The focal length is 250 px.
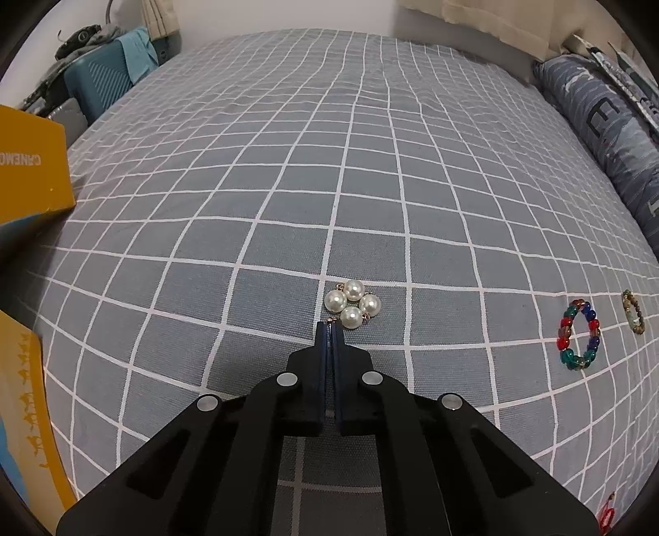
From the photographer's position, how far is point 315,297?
0.436ft

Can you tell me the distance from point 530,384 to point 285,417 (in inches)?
5.45

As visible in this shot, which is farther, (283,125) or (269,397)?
(283,125)

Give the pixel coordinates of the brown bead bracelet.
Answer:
[634,311]

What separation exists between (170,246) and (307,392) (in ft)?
0.452

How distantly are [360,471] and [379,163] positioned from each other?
225 mm

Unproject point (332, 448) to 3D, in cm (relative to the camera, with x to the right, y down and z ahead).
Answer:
(0.2, 7.8, 9.1)

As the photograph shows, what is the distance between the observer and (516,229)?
175mm

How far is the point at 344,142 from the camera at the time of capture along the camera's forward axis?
0.757 ft

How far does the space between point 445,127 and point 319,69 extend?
328mm

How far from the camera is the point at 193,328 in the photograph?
0.119 meters

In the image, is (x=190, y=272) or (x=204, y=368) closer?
(x=204, y=368)

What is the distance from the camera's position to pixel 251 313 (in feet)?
0.413

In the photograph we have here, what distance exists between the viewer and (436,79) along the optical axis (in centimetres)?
43.8

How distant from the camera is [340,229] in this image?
16.1 cm

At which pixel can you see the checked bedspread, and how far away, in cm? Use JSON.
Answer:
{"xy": [288, 185], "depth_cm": 18.6}

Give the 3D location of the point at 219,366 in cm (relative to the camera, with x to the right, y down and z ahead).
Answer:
(-5.3, 4.6, 10.9)

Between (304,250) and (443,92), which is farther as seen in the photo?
(443,92)

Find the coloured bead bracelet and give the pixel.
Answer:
[576,335]

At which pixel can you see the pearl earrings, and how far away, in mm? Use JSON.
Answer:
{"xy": [352, 303], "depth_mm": 130}

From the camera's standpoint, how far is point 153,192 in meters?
0.187
